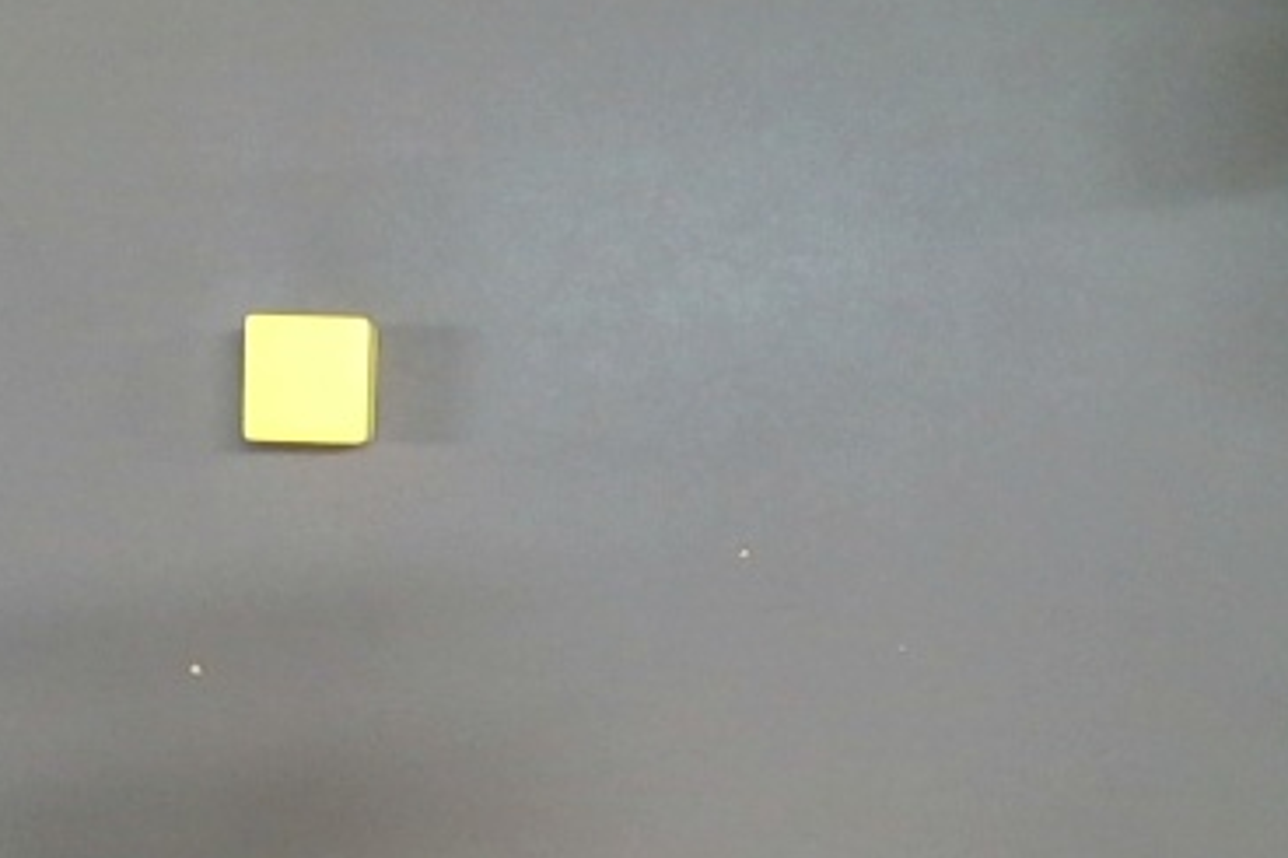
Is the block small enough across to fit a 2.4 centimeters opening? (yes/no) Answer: No
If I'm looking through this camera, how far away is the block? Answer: 54.5 centimeters
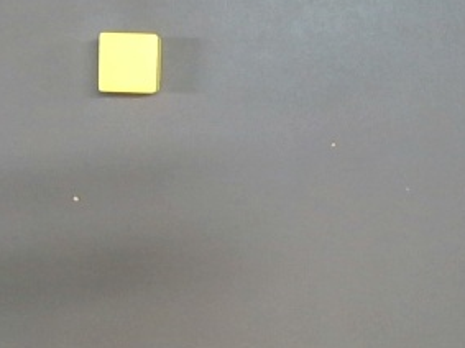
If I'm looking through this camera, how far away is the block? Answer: 54.5 centimeters
